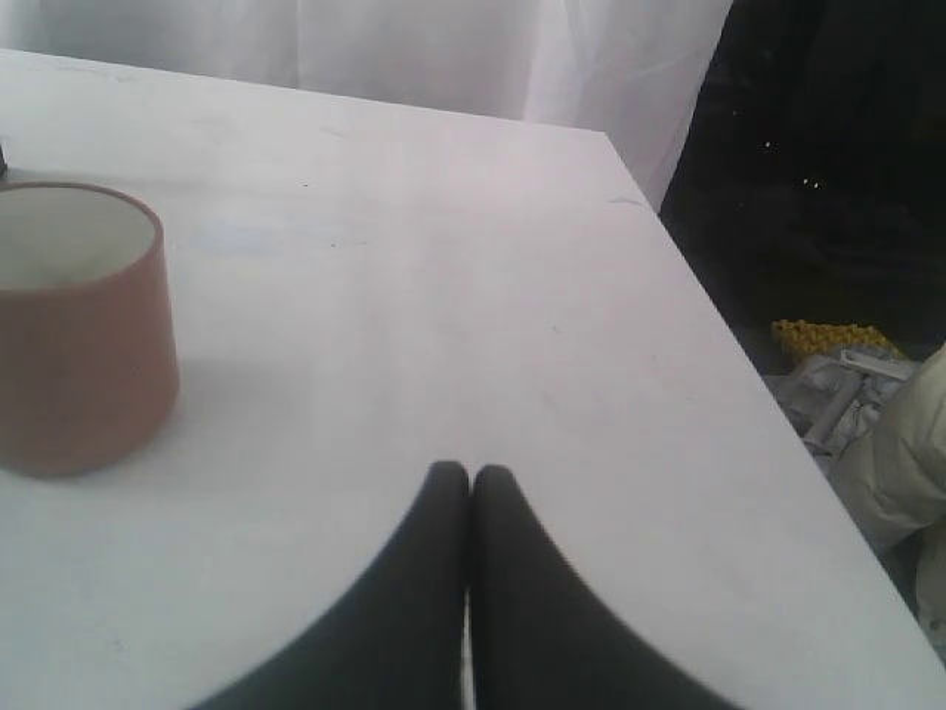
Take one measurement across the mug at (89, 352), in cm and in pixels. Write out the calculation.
Physical span ≈ 11.6 cm
Edge pixels: (89, 187), (89, 469)
Span in the image = 469 − 187 = 282 px
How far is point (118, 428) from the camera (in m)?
0.29
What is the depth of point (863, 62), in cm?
177.4
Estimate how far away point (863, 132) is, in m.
1.87
